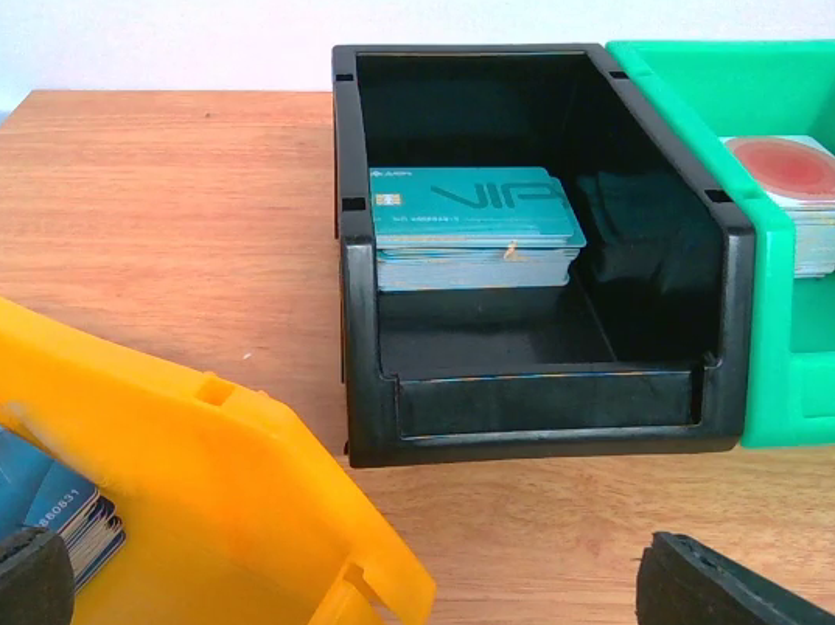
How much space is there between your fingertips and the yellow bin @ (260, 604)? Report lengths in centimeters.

9.3 cm.

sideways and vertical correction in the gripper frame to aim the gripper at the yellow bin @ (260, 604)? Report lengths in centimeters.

Left by 2.8 cm, then down by 7.0 cm.

